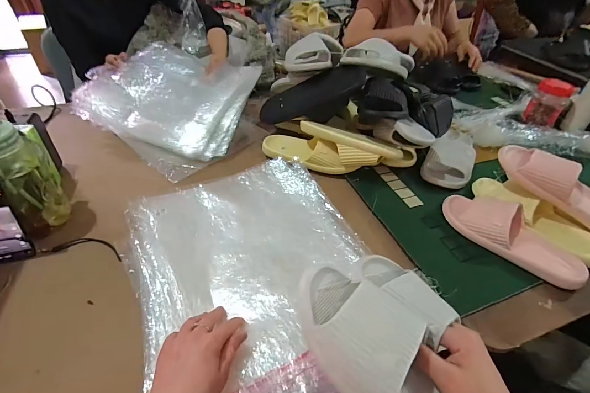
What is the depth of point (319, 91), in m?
0.74
